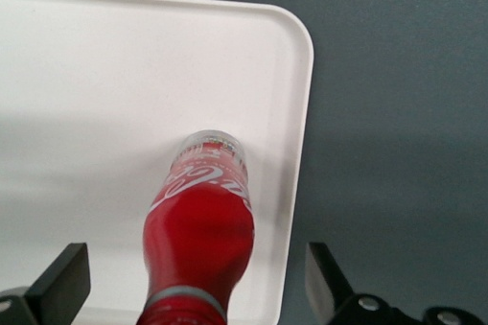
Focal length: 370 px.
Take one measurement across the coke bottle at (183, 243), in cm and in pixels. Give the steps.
Physical size ≈ 4.4 cm
Edge pixels: (143, 239), (251, 251)
Apparent size = √((251 - 143)² + (251 - 239)²) = 109 px
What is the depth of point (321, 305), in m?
0.113
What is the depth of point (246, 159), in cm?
27.8
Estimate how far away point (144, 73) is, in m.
0.265
